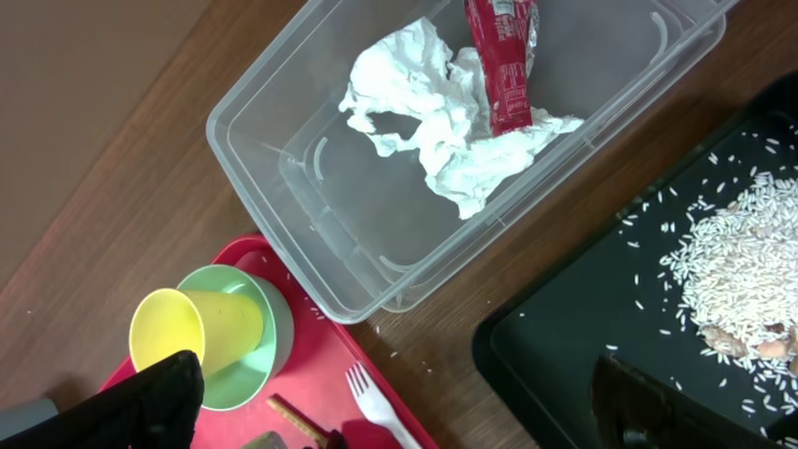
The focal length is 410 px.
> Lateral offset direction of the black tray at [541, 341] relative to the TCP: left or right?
Right.
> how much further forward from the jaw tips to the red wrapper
252 mm.
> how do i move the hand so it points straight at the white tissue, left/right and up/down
2 mm right and 41 mm up.
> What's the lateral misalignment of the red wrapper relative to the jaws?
79 mm right.
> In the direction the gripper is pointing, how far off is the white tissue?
229 mm.
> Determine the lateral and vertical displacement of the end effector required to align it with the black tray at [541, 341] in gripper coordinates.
106 mm right and 130 mm down.
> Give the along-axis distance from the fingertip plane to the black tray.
162 mm.
